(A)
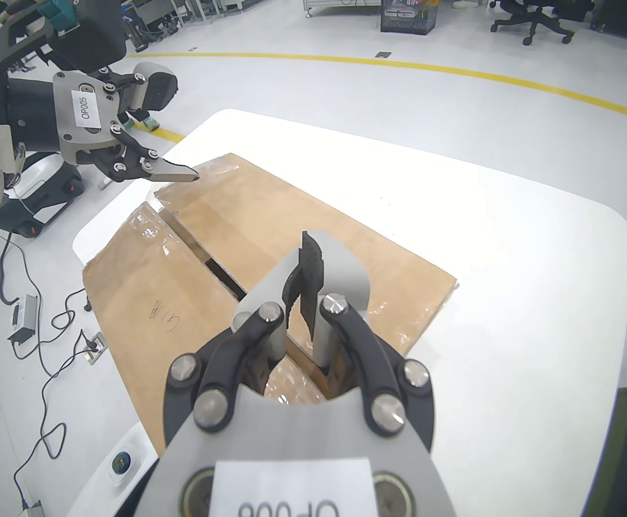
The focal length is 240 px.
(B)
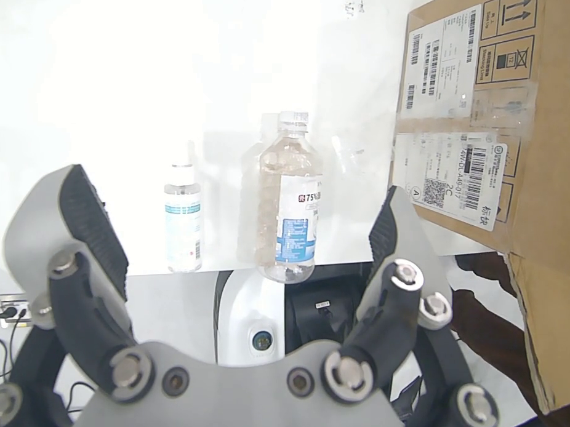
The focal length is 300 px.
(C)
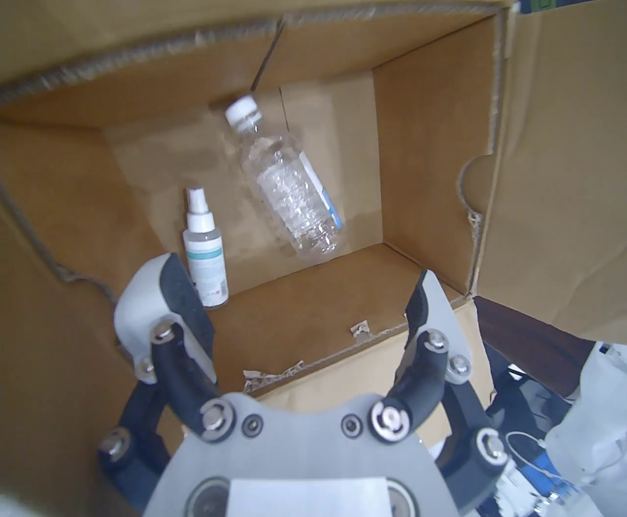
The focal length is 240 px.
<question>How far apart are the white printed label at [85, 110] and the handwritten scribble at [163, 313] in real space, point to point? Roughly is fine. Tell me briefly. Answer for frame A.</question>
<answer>roughly 19 cm</answer>
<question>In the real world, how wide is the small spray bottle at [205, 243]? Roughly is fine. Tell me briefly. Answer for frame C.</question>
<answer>About 4 cm, judging by the image.</answer>
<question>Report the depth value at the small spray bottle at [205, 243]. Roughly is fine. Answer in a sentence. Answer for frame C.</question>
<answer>The small spray bottle at [205, 243] sits about 25 cm away.</answer>
